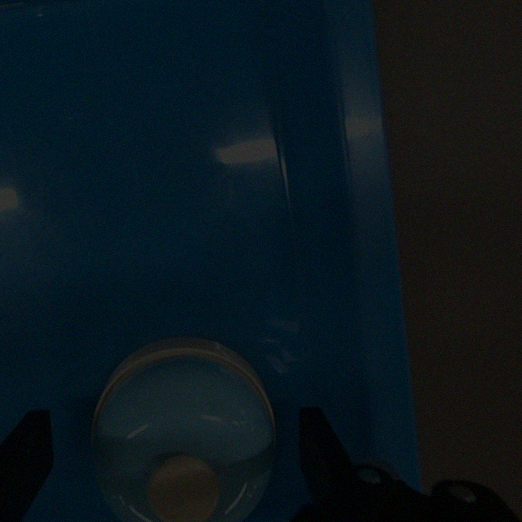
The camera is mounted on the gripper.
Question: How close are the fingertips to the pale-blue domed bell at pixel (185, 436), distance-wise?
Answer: around 1.7 inches

